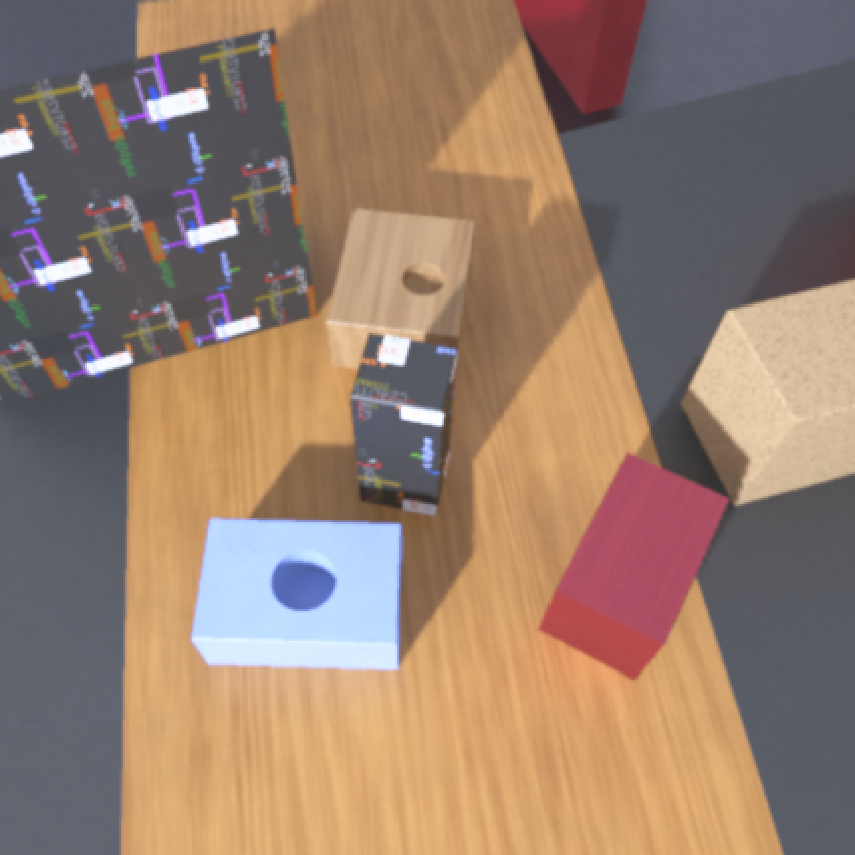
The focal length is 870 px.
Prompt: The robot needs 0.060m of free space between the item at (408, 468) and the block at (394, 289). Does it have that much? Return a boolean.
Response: false

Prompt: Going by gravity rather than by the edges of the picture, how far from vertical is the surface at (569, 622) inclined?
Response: about 0°

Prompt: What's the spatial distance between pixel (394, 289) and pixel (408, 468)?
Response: about 0.090m

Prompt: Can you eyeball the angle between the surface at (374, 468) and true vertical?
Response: about 0°

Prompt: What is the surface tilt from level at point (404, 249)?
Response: about 0°

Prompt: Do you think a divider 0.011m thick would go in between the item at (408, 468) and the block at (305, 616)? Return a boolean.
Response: true

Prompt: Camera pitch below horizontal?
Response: about 58°

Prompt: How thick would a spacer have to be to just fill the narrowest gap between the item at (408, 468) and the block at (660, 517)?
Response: about 0.057m

